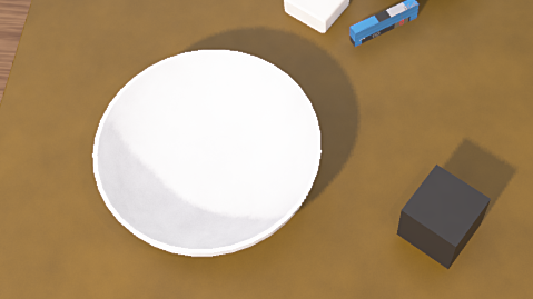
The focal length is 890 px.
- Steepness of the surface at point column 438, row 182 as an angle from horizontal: 0 deg
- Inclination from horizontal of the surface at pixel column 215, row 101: 38 deg
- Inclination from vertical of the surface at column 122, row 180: 41 deg
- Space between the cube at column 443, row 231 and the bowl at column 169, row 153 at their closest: 6.6 cm
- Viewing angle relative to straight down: 27 deg
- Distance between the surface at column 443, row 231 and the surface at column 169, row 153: 22.7 cm
